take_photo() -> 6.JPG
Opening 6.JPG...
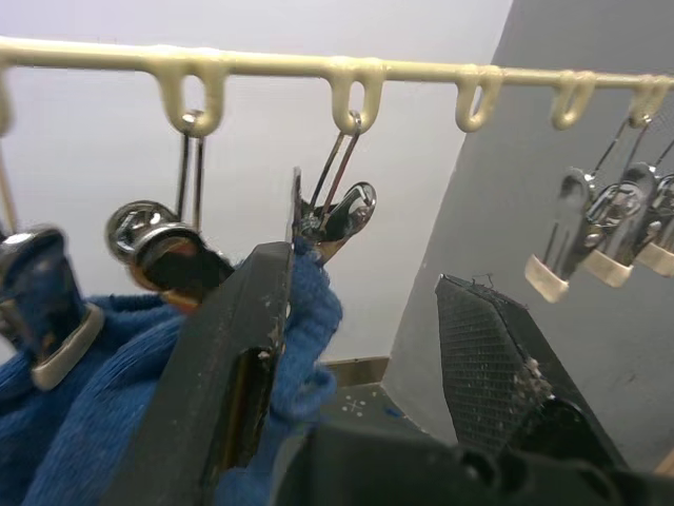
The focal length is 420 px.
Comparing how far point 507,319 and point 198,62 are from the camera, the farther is point 198,62.
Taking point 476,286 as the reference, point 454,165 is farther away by 66.2 centimetres.
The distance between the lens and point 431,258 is 85.0 centimetres.
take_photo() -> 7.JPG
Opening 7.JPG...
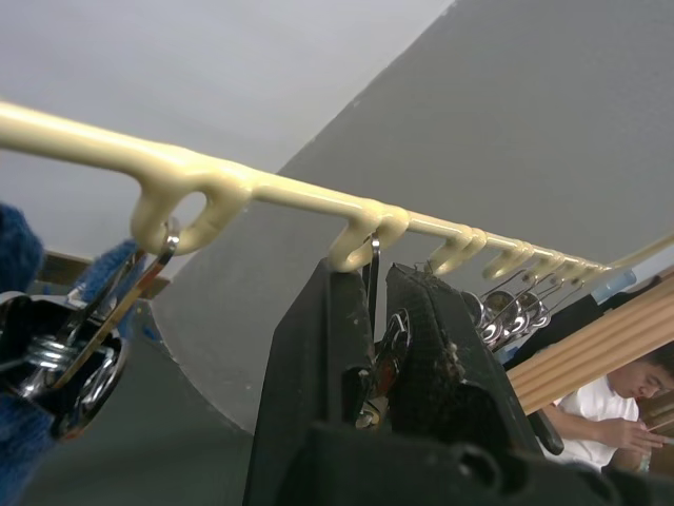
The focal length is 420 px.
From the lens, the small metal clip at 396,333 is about 8.1 centimetres away.
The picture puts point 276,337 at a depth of 7.8 centimetres.
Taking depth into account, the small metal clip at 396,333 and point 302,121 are 69.1 centimetres apart.
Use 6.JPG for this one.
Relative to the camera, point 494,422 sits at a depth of 7.0 centimetres.
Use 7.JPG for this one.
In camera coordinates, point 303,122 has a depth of 72.4 centimetres.
